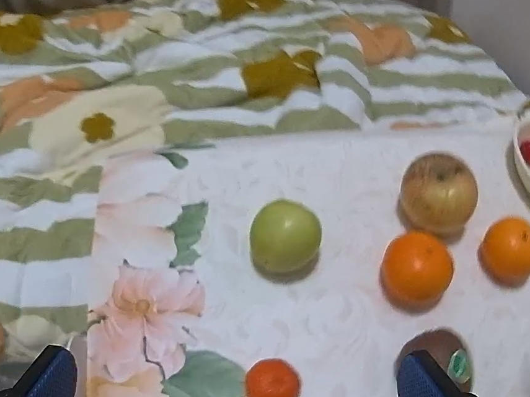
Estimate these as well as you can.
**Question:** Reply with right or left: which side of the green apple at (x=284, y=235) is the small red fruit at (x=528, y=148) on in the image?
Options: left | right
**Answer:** right

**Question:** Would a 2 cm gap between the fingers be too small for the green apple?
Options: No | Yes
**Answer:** Yes

